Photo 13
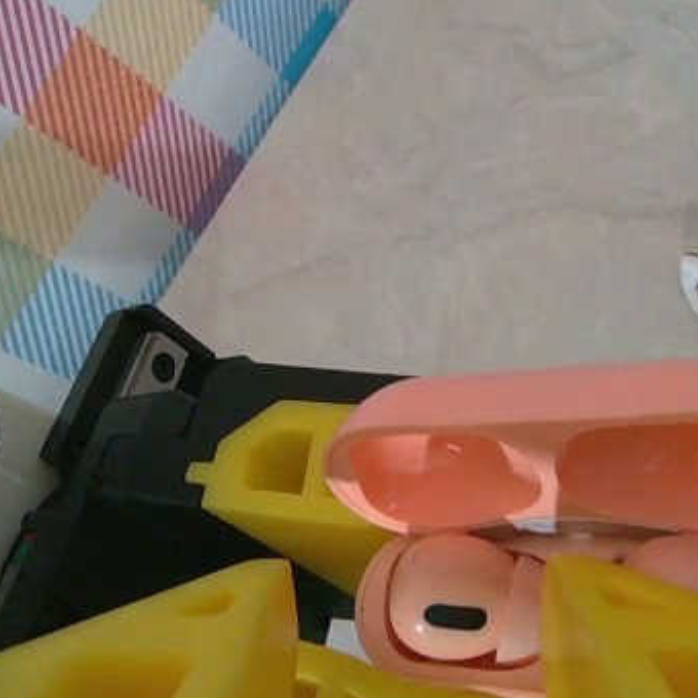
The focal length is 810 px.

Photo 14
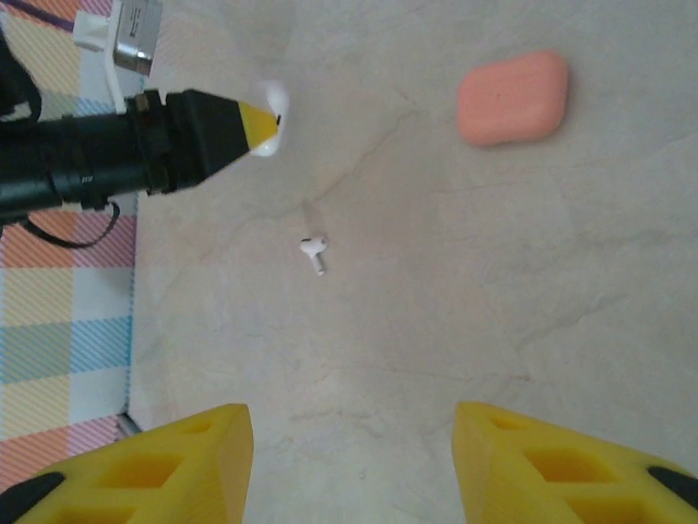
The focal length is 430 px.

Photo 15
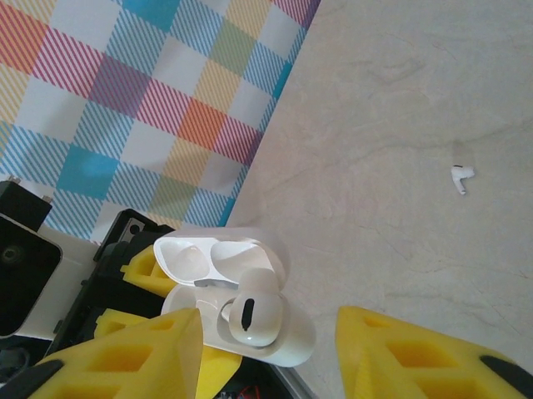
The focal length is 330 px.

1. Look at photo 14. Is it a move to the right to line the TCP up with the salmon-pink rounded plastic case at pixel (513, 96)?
Yes.
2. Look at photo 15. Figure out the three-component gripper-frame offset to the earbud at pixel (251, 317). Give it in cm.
Move 0.5 cm to the left, 0.2 cm up and 0.0 cm forward.
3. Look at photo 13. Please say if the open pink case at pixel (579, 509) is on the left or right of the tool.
Right!
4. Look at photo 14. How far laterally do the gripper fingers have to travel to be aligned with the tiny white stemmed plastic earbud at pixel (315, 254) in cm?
Roughly 2.6 cm to the left for the tiny white stemmed plastic earbud at pixel (315, 254).
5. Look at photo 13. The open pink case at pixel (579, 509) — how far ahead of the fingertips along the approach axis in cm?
About 0.8 cm.
